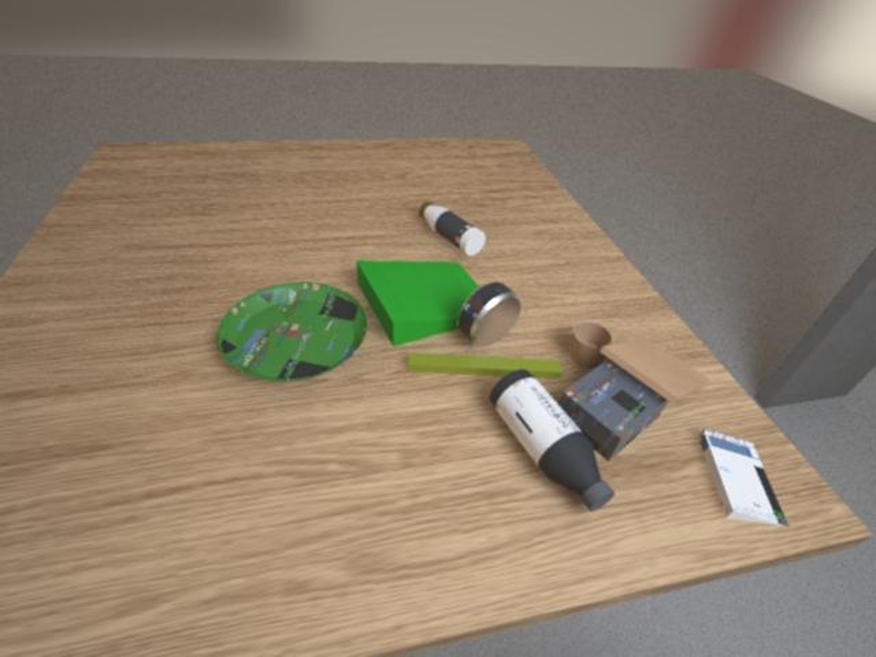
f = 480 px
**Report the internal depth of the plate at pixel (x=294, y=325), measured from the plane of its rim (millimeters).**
18 millimeters.

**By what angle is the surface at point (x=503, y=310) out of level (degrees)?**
90°.

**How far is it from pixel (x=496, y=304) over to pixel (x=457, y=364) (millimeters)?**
89 millimeters.

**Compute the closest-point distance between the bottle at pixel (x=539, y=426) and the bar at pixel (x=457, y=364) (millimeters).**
30 millimeters.

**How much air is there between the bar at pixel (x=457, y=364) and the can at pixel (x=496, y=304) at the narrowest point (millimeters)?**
17 millimeters.

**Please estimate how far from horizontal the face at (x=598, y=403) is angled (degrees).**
0°.

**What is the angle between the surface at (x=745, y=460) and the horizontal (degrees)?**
13°.

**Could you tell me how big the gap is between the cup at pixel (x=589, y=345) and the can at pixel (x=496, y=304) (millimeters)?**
72 millimeters.

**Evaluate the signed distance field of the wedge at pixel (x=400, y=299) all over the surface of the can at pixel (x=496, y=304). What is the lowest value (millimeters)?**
9 millimeters.

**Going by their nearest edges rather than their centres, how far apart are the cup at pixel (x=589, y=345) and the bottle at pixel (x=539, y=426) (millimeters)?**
91 millimeters.

